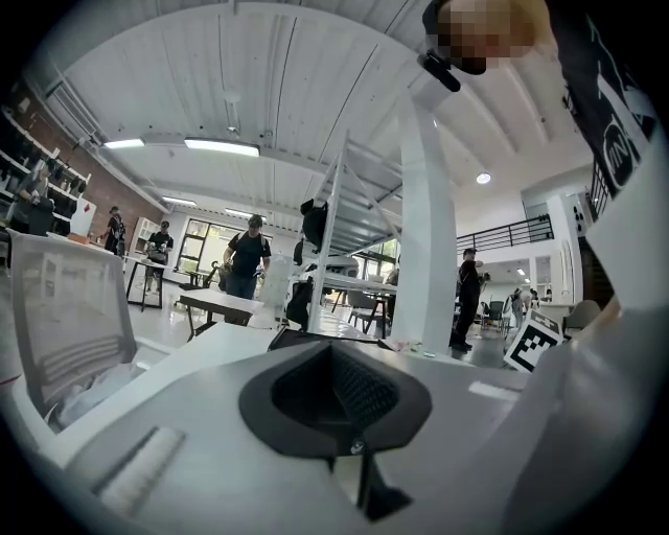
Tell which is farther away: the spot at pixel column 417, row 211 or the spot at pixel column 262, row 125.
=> the spot at pixel column 262, row 125
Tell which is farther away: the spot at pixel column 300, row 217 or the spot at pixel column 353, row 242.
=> the spot at pixel column 300, row 217
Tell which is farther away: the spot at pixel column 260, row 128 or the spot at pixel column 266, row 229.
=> the spot at pixel column 266, row 229
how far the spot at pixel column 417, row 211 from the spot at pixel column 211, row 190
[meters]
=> 4.89 metres
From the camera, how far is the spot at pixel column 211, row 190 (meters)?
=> 3.46 metres
